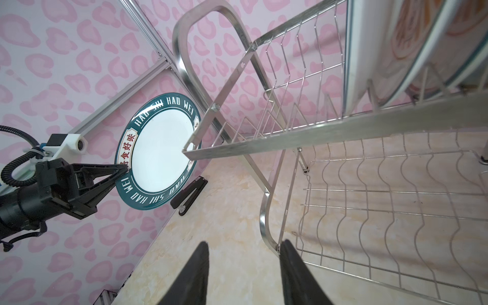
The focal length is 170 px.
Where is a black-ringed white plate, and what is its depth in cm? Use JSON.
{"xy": [160, 128], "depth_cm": 33.5}
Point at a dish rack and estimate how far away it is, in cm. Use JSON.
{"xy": [378, 215], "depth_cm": 32.8}
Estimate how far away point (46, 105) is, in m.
0.479
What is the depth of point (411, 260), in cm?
27.0
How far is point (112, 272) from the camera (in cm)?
60.9
